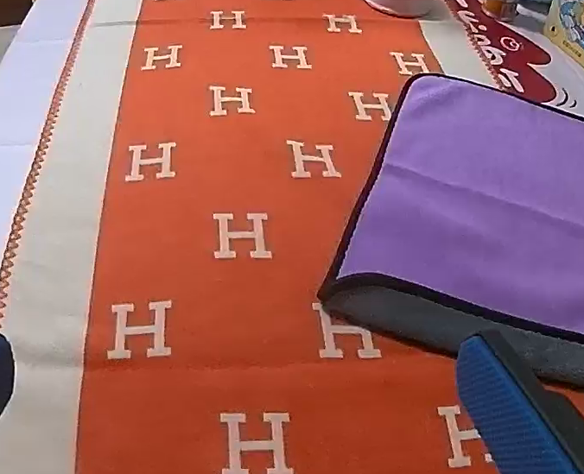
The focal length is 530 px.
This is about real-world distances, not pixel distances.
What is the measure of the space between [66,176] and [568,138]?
0.537 metres

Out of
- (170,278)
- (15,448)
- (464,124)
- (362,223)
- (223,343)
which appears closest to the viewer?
(15,448)

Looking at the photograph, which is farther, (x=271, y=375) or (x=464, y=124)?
(x=464, y=124)

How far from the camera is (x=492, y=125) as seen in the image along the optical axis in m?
0.544

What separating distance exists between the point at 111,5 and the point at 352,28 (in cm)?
33.5

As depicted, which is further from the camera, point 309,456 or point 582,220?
point 582,220

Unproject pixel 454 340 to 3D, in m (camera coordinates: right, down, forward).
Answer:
(0.121, 0.078, 0.376)

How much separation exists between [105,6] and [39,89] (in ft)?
0.648

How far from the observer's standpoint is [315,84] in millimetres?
568

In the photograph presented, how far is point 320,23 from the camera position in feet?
2.137

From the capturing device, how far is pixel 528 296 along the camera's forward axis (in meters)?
0.410

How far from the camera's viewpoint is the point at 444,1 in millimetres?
730

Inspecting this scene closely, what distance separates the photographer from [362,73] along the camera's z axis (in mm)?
589

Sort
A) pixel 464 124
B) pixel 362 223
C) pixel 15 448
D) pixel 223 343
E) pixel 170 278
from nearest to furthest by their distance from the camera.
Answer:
pixel 15 448 → pixel 223 343 → pixel 170 278 → pixel 362 223 → pixel 464 124

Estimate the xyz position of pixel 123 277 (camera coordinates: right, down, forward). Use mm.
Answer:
(-130, 33, 399)

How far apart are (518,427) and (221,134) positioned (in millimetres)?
450

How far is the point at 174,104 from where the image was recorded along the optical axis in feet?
1.742

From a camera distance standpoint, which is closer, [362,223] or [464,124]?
[362,223]

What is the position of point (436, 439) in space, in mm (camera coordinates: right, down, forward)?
(102, 140, 341)

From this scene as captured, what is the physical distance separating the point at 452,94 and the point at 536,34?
270 millimetres

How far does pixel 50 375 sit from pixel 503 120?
1.668ft

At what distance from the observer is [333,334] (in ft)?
1.266

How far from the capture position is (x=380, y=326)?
1.263 feet
